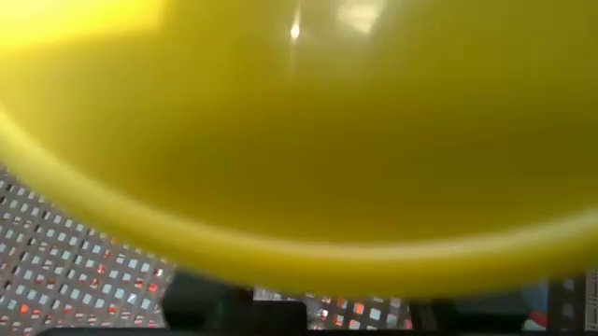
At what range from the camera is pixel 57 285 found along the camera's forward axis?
0.23 metres

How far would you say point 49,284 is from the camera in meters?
0.23

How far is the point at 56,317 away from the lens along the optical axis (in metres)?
0.22

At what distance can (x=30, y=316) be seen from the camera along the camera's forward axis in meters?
0.22

